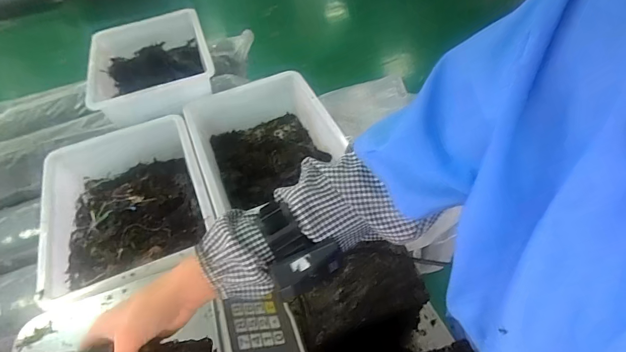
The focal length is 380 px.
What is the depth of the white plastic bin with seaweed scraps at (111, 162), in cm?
71.9
